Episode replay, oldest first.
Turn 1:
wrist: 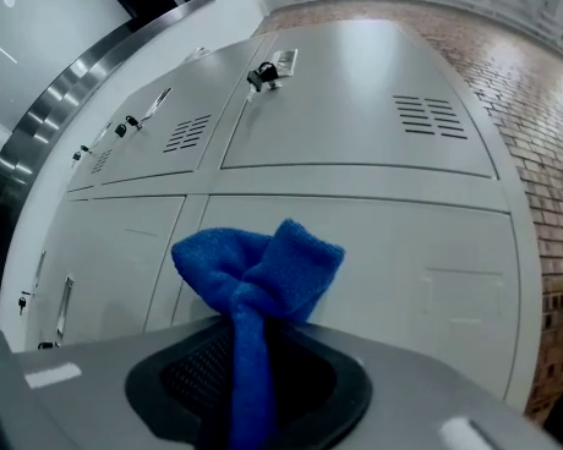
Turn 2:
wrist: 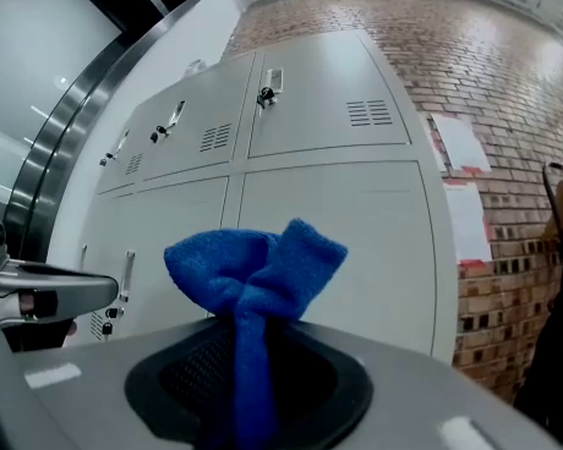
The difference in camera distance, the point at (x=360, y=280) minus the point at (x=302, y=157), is -7.0 cm.
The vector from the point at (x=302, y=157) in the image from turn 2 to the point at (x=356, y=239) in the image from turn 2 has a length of 14.5 cm.
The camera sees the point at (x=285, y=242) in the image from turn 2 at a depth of 9.7 cm.
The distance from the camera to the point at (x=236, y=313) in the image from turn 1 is 9.2 cm.
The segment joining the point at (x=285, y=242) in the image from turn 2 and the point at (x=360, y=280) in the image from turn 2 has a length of 15.3 cm.
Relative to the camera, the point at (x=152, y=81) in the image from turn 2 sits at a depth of 67.9 cm.
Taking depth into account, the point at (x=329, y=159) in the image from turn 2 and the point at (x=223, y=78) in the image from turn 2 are 42.6 cm apart.
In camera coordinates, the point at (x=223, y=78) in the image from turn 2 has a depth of 42.6 cm.
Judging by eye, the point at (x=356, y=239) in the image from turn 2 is 22.3 cm from the camera.
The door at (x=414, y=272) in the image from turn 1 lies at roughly 10.5 cm from the camera.
